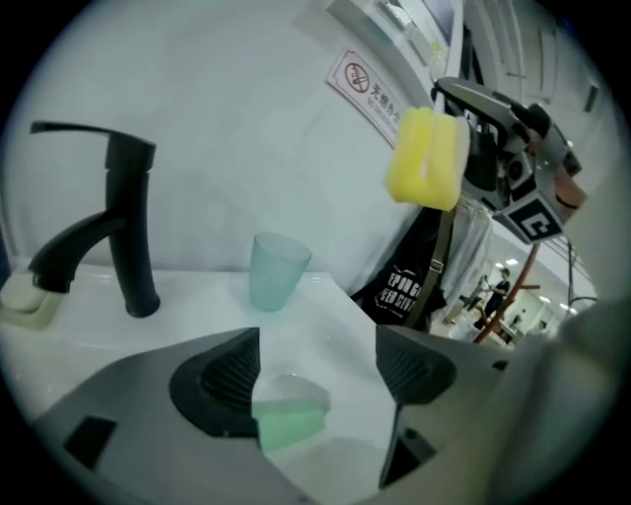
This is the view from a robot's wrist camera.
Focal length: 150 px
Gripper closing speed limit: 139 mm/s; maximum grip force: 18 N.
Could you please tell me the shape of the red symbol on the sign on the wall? A circle with a slash
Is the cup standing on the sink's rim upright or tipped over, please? Upright
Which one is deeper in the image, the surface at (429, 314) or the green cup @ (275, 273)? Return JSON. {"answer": "surface at (429, 314)"}
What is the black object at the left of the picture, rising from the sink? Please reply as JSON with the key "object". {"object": "faucet"}
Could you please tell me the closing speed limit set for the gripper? The gripper's closing speed limit is 139 mm/s.
